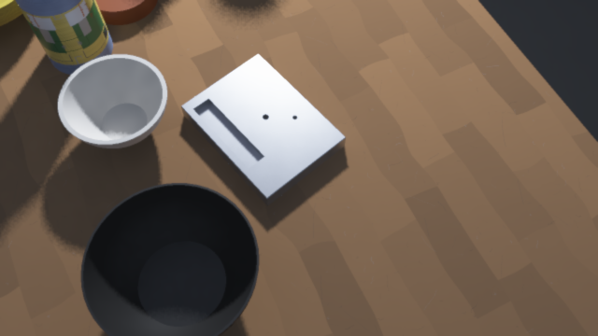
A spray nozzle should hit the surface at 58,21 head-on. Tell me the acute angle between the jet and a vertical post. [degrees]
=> 90
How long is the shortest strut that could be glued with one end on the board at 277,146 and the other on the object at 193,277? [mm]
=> 41
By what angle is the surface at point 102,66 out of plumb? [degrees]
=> 16
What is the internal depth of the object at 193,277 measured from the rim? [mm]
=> 47
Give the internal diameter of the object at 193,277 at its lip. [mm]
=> 117
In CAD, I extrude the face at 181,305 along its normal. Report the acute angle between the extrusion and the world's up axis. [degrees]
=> 0
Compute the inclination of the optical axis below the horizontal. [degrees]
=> 63
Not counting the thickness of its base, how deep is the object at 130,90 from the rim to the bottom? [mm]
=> 37
